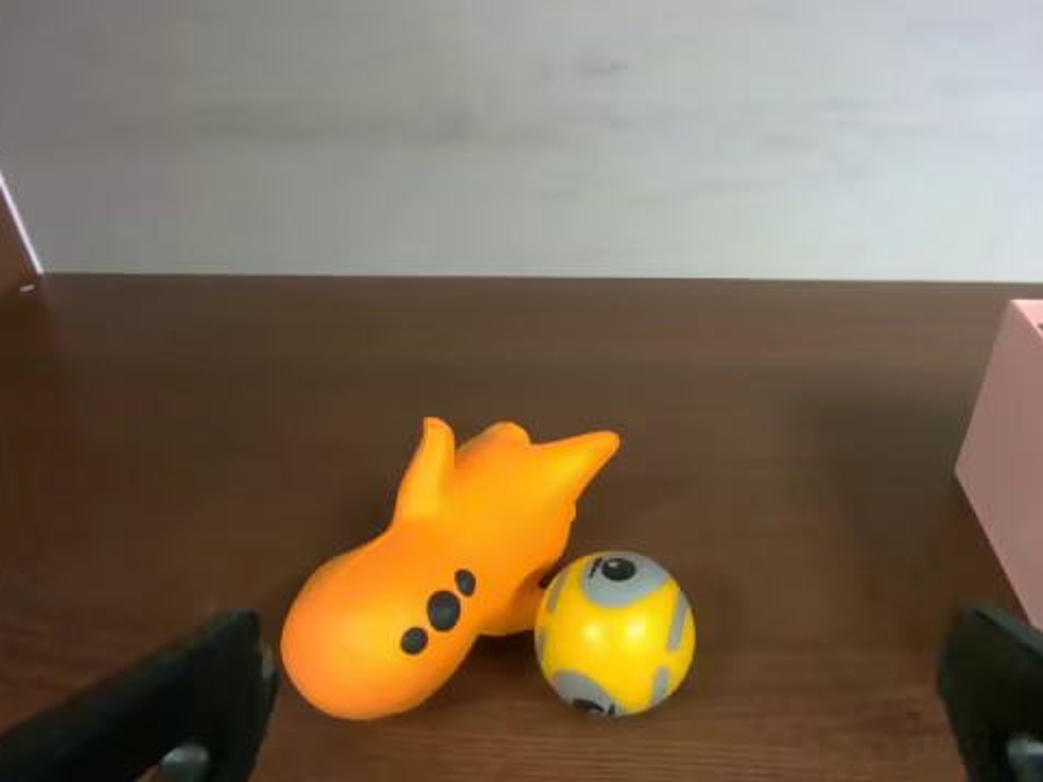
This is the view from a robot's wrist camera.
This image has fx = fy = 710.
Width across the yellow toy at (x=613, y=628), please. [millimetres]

57 mm

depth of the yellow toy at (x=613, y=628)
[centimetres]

23.9 cm

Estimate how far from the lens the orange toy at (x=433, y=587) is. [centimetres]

24.4 cm

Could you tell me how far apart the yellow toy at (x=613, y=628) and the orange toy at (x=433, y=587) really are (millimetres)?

64 mm

